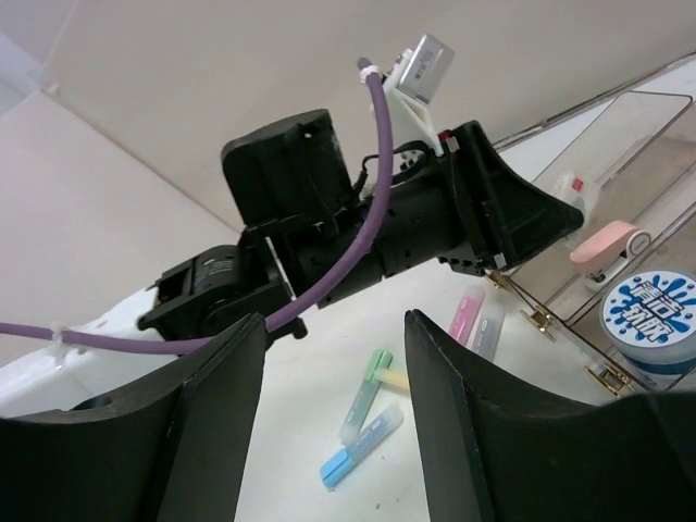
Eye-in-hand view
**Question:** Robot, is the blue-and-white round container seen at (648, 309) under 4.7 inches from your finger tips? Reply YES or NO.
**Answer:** NO

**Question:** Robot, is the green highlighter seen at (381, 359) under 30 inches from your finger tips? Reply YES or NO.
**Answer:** YES

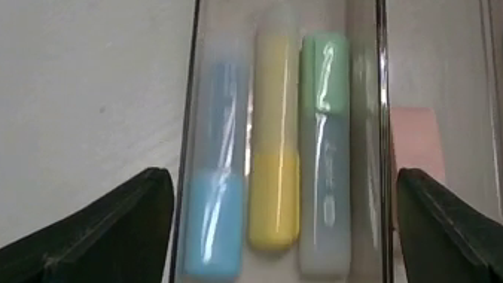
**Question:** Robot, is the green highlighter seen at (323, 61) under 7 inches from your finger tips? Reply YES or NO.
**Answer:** YES

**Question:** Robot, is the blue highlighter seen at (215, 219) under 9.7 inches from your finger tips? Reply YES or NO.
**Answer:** YES

